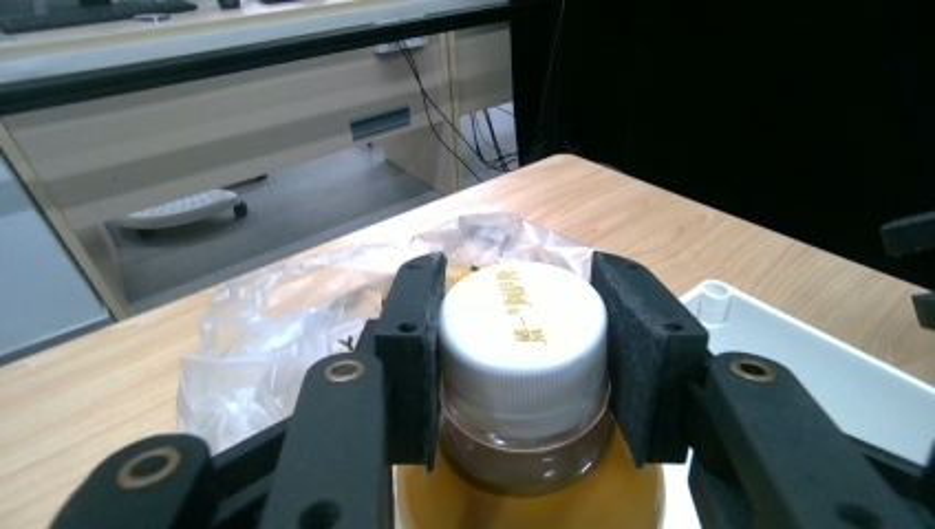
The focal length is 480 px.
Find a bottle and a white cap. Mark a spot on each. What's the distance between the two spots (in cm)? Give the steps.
Bottle: at (534, 463), depth: about 8.2 cm
White cap: at (523, 314), depth: about 8.7 cm
Difference in the image plane: about 2.5 cm
Depth difference = 8.7 - 8.2 = 0.5 cm
Total distance = sqrt(difference in the image plane^2 + depth difference^2) = sqrt(2.5^2 + 0.5^2) = 2.5 cm
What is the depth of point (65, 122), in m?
1.112
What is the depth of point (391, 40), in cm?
113.6
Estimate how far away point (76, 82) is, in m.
0.841
